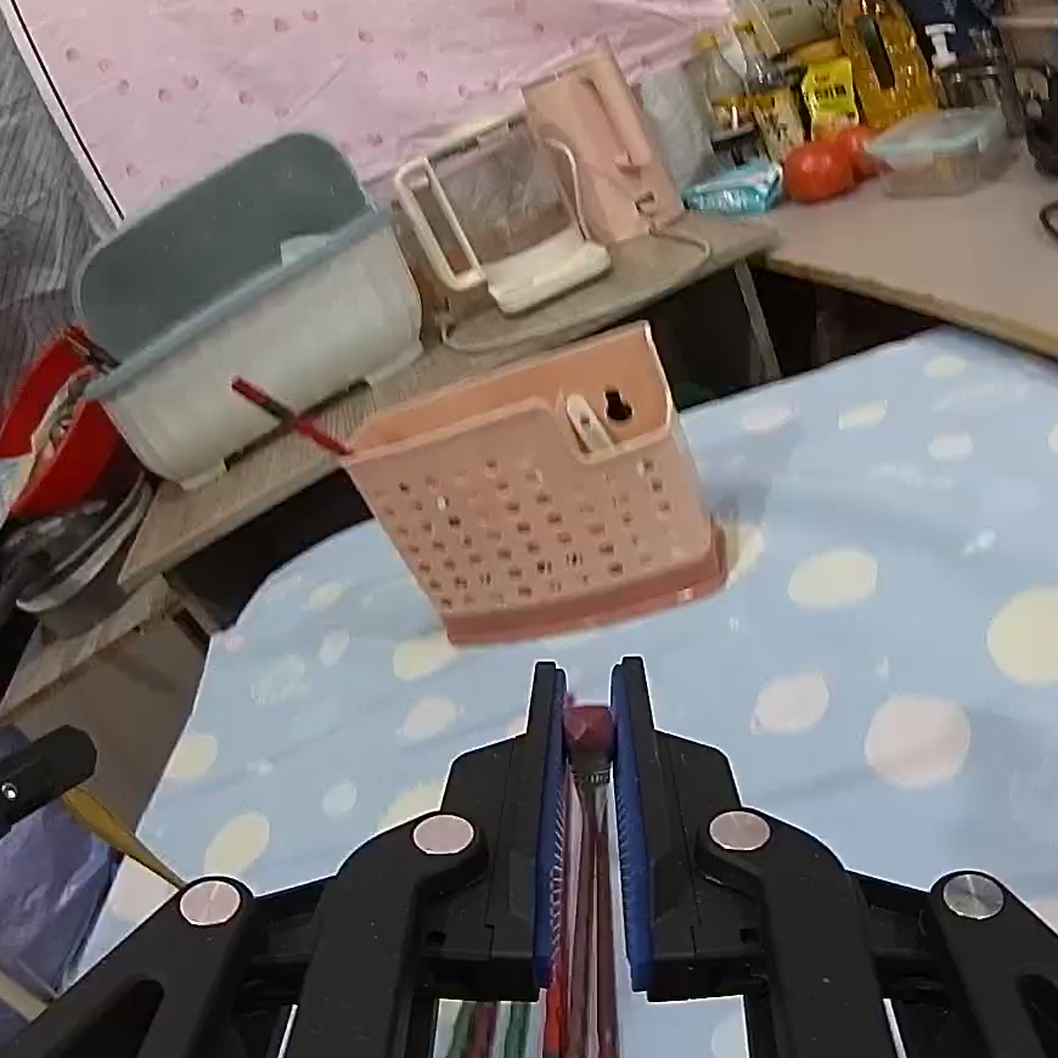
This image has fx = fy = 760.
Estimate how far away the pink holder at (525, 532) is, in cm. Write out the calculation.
Physical size ≈ 15.9 cm
Edge pixels: (490, 375), (577, 629)
Apparent size = √((577 − 490)² + (629 − 375)²) = 268 px
Depth = focal length × physical size / apparent size = 760 × 15.9 / 268 = 45.1 cm
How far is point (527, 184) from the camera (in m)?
1.026
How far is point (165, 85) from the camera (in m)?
0.792
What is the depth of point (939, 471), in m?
0.427
